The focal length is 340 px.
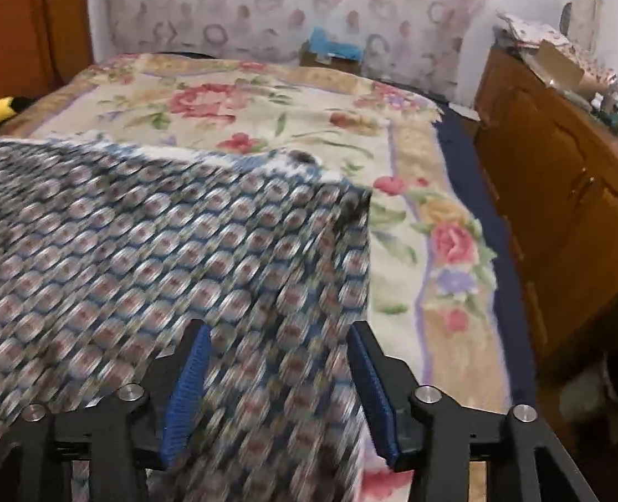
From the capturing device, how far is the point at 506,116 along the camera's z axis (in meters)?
1.387

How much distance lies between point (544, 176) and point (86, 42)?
8.340 feet

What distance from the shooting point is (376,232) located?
2.060ft

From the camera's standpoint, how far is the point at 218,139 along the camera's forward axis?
0.774 meters

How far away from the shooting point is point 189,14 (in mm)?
1496

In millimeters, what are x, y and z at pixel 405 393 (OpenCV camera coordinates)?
(25, 37, 80)

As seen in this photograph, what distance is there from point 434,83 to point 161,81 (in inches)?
57.50

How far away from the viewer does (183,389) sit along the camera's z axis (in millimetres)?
79

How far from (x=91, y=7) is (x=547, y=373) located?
300.3 centimetres

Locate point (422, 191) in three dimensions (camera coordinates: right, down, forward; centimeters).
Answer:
(26.1, -13.4, 74.3)

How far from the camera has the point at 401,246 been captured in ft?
2.014

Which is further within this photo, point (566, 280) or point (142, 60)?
point (142, 60)

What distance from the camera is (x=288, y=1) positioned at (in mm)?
1455

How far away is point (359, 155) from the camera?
0.801 meters

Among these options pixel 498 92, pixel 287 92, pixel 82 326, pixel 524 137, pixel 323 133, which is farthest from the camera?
pixel 498 92

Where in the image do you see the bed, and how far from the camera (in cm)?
(287, 116), 89.2 cm

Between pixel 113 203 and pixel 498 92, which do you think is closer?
pixel 113 203

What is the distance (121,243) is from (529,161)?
4.927 ft
